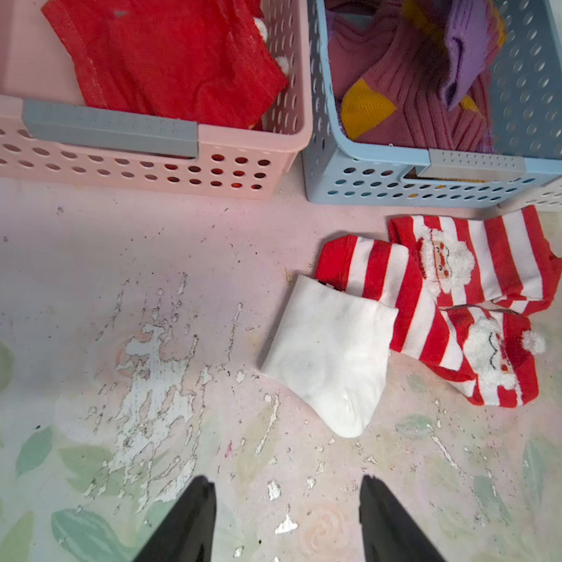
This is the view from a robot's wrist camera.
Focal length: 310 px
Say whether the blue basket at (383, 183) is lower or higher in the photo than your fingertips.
higher

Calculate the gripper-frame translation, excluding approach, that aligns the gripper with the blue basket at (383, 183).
right by 7.4 centimetres, then up by 5.3 centimetres

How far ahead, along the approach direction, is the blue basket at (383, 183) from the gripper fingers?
about 19.3 centimetres

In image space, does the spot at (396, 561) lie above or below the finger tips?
below

